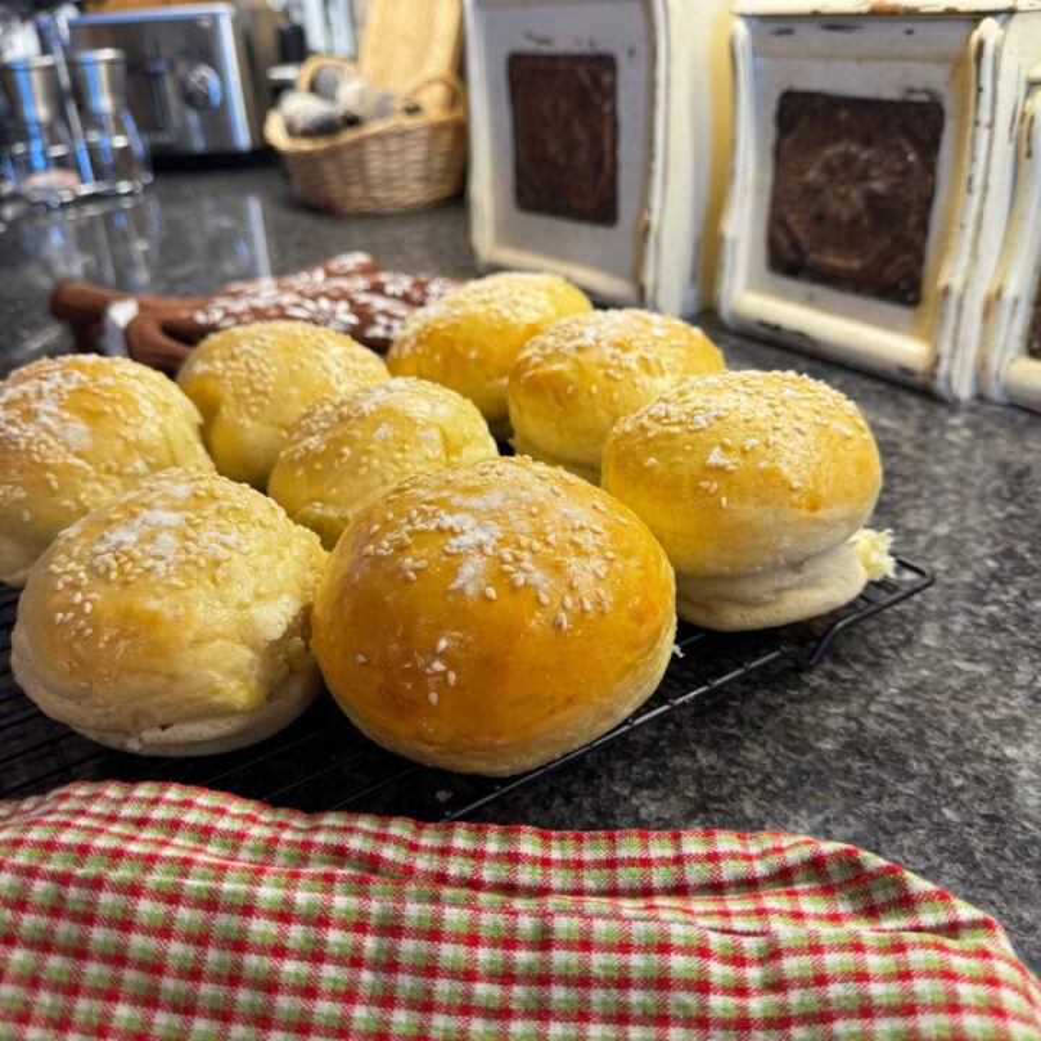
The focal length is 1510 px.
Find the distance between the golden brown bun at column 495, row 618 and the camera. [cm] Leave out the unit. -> 44.8
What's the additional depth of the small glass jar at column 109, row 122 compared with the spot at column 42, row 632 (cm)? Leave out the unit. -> 47.3
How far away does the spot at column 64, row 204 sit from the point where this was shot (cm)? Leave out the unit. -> 93.8
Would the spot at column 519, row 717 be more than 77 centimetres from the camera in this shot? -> no
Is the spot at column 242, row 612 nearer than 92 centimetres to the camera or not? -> yes
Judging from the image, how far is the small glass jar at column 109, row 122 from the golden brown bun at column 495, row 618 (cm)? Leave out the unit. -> 61.2
